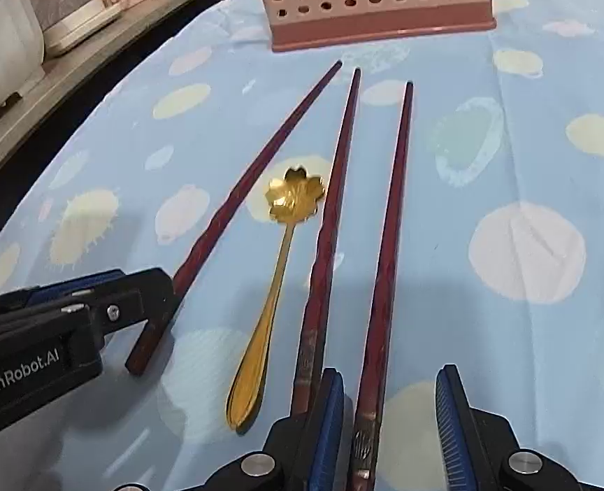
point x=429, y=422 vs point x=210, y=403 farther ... Point x=210, y=403.
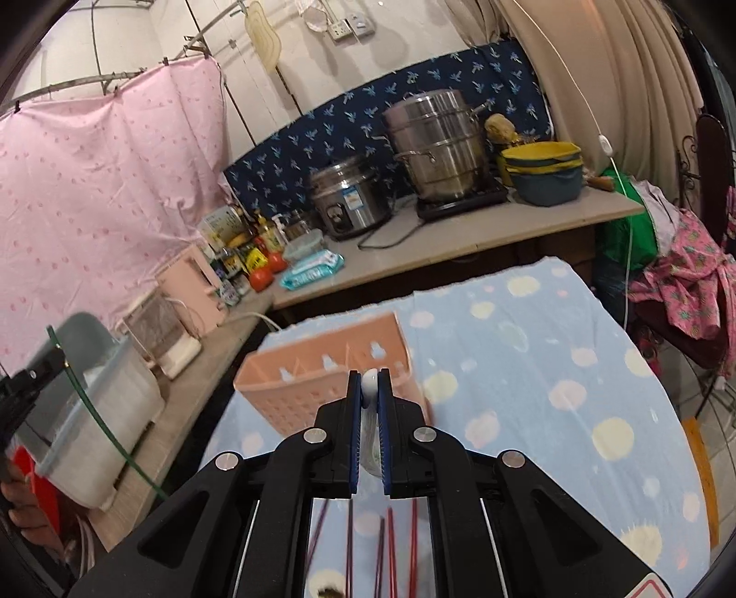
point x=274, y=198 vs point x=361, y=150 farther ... Point x=274, y=198.
